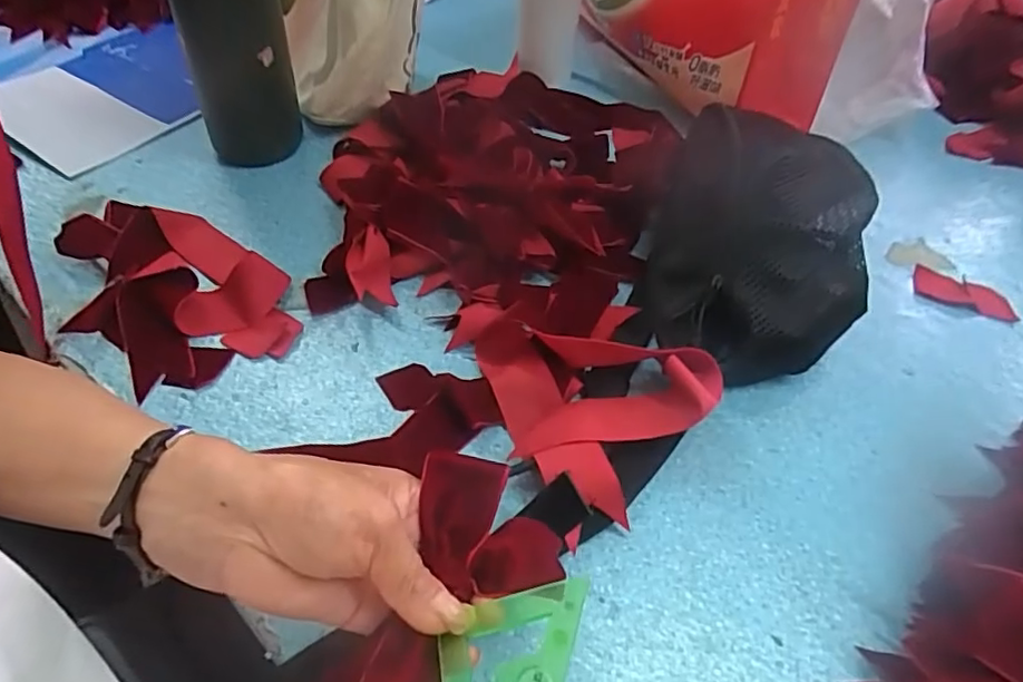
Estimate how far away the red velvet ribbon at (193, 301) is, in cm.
46.2
